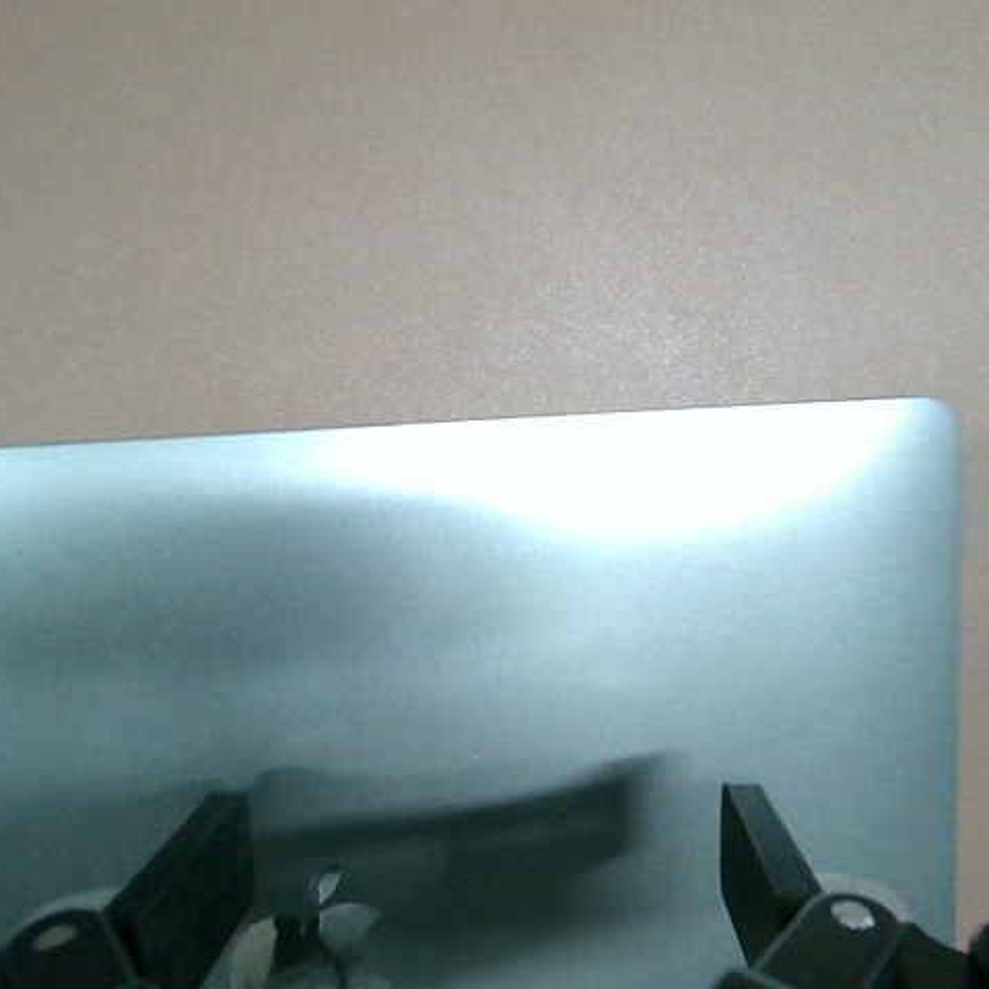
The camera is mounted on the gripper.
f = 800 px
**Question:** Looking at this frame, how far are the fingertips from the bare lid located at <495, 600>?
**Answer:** About 0.043 m.

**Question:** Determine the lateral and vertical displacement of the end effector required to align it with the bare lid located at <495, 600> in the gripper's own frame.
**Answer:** 0.001 m right, 0.040 m up.

